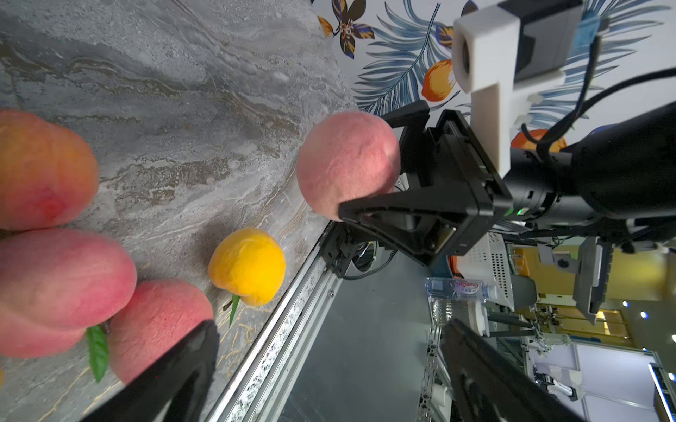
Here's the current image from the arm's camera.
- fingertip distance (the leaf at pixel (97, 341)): 19 centimetres
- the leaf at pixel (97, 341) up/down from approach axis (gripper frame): down 7 centimetres
